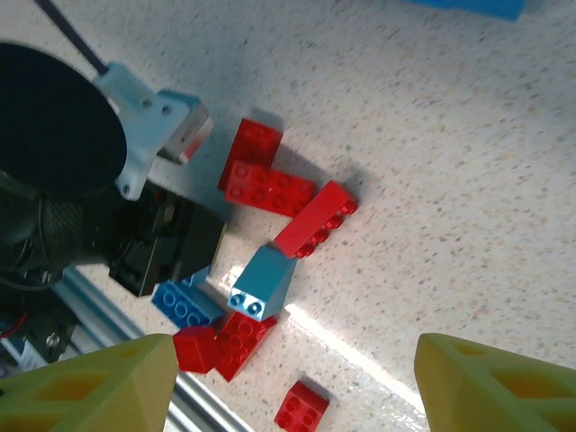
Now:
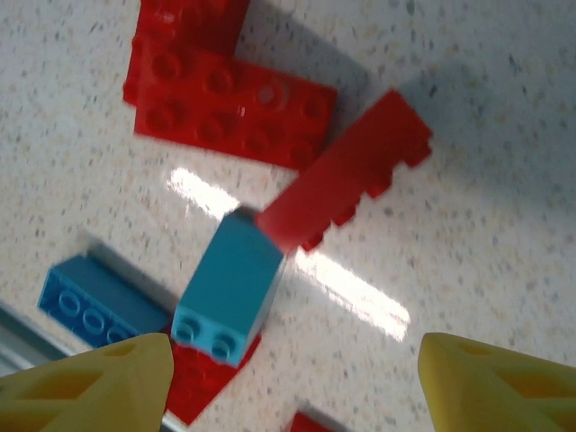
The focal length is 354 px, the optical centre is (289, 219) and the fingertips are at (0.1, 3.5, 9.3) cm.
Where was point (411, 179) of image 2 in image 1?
[354, 225]
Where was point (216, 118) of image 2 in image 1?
[258, 192]
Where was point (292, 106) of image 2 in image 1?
[292, 188]
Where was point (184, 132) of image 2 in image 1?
[244, 198]
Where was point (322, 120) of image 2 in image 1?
[307, 194]
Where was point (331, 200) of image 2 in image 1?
[309, 228]
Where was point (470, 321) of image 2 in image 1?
[393, 307]
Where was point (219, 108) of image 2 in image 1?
[260, 188]
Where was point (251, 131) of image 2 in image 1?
[274, 198]
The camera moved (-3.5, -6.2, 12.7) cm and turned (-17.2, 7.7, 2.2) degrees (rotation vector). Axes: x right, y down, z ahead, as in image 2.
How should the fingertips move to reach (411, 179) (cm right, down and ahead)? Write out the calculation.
Match in image 1: (354, 225)
Lens distortion: small
With the camera's turn undone = (354, 225) rotated by (17.2, -7.7, -2.2) degrees = (305, 115)
Disparity in x = 305 - 411 = -106 px
Pixels from centre = 305 - 289 = 16 px
Depth = (focal length * move right - pixels from centre * move ahead) / disparity = (354 * (-3.5) - 16 * 12.7) / (-106) = (-1239 - 203.2) / (-106) = -1442.2 / (-106) = 13.6 cm
Right of the camera = (x - centre x) * depth / focal length = (411 - 289) * 13.6 / 354 = 4.7 cm
Down from the camera = (y - centre y) * depth / focal length = (179 - 219) * 13.6 / 354 = -1.5 cm
From the fingertips = (right, down, depth) - fingertips = (4.7, -1.5, 13.6) - (0.1, 3.5, 9.3) = (4.6, -5.0, 4.3) cm
Between the fingers? no
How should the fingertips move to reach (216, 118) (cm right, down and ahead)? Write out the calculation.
Match in image 1: (258, 192)
Lens distortion: small, but the parallax is too slight for a reliable depth
Depth: about 11.5 cm
Right of the camera = (x - centre x) * depth / focal length = (216 - 289) * 11.5 / 354 = -2.4 cm
Down from the camera = (y - centre y) * depth / focal length = (118 - 219) * 11.5 / 354 = -3.3 cm
From the fingertips = (right, down, depth) - fingertips = (-2.4, -3.3, 11.5) - (0.1, 3.5, 9.3) = (-2.5, -6.8, 2.2) cm
Between the fingers? no
